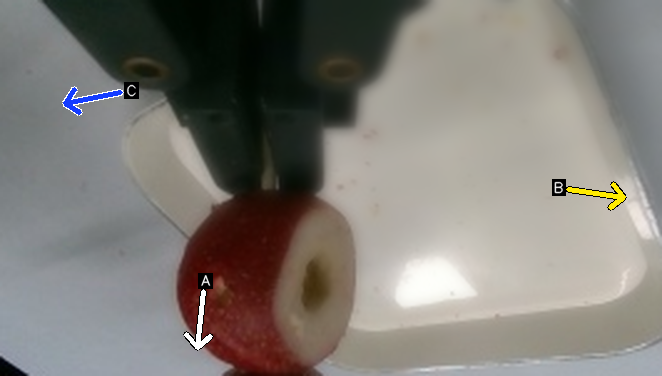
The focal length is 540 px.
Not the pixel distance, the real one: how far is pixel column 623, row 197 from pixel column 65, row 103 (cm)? 19.4
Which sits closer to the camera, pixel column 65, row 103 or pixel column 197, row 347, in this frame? pixel column 65, row 103
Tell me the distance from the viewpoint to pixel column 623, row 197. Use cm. 15.9
